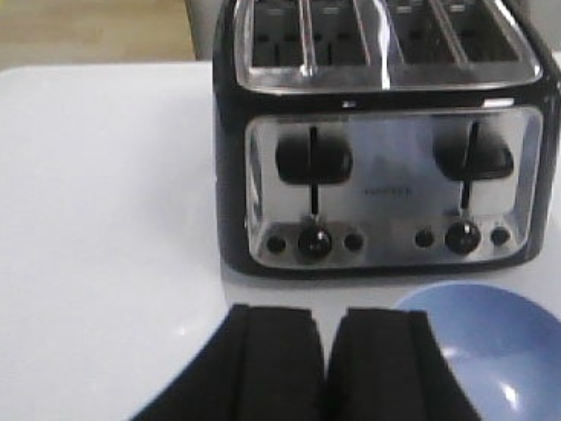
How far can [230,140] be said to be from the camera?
0.527 meters

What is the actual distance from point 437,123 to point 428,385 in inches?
17.32

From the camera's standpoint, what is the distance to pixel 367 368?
0.098 m

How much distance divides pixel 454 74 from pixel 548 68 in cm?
7.0

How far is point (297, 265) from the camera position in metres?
0.583

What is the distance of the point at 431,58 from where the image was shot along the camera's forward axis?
0.588 meters

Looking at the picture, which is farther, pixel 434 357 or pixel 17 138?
pixel 17 138

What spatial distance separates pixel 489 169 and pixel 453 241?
0.076 m

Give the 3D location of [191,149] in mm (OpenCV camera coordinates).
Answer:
(-91, -63, 779)

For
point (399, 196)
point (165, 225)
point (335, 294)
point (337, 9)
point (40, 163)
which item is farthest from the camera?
point (40, 163)

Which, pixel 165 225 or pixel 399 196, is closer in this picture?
pixel 399 196

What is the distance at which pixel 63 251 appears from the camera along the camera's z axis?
0.659 m

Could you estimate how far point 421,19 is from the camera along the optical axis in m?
0.626

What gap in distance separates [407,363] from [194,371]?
0.091 ft

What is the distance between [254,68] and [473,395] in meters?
0.279

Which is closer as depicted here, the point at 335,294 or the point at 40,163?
the point at 335,294

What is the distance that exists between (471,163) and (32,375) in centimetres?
34.7

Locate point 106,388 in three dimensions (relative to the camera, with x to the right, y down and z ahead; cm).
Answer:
(-12.1, 12.4, 54.0)

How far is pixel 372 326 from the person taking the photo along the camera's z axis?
109mm

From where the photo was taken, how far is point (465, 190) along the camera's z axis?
21.76 inches

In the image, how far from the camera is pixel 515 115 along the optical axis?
0.514 metres

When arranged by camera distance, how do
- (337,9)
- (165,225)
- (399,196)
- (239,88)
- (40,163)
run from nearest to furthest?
(239,88) → (399,196) → (337,9) → (165,225) → (40,163)

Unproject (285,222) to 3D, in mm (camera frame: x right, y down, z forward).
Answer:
(4, 9, 571)
